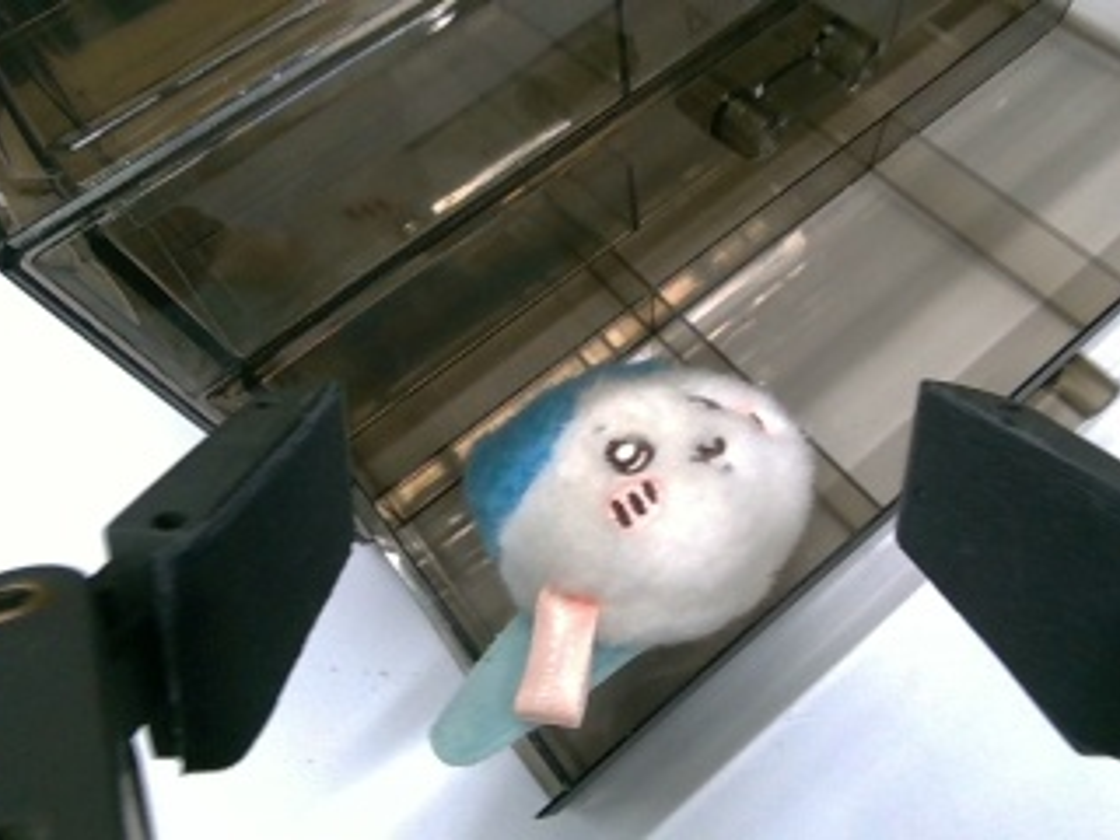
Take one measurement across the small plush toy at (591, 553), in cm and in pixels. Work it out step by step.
Real size ≈ 4.4 cm
Edges: (506, 426), (655, 647)
Size in pixels = √((655 − 506)² + (647 − 426)²) = 267 px
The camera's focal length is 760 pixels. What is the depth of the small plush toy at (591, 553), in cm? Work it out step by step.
Distance from the camera = focal length × real size ÷ size in pixels = 760 × 4.4 ÷ 267 = 12.5 cm
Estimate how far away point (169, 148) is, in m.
0.078
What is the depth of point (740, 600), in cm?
12.2
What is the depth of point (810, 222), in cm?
18.9
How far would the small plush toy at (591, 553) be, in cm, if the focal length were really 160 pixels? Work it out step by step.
Distance from the camera = focal length × real size ÷ size in pixels = 160 × 4.4 ÷ 267 = 2.6 cm
